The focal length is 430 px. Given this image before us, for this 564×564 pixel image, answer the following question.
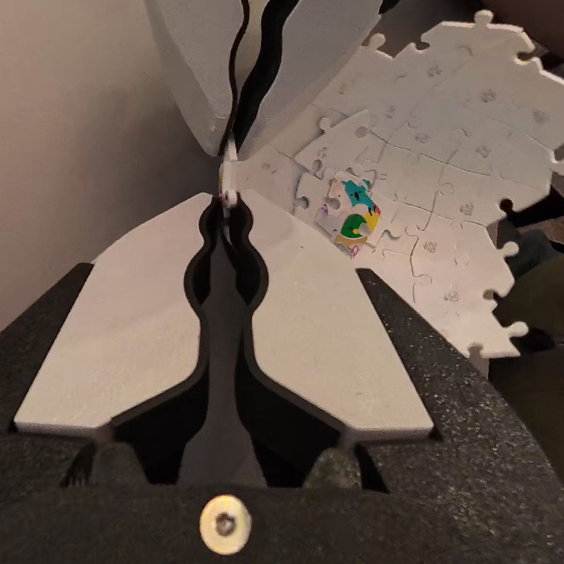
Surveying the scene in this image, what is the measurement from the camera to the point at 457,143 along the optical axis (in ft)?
0.594

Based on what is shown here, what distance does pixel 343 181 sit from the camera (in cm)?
19.1

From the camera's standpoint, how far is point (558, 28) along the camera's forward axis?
29.2 cm

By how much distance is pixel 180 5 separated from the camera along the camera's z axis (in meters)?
0.090

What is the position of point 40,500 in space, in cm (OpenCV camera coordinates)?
(-2.9, 2.6, 5.2)

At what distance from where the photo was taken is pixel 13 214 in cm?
14.3

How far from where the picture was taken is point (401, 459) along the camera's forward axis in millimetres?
67

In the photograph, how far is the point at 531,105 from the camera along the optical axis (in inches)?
6.46

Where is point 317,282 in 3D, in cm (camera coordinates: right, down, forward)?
(0.7, -0.1, 9.4)

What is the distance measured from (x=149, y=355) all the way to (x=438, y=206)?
0.513 feet

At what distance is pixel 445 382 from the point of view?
7.8cm

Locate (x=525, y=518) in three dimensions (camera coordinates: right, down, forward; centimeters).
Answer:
(3.0, 2.9, 6.3)

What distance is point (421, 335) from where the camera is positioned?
8.5 cm
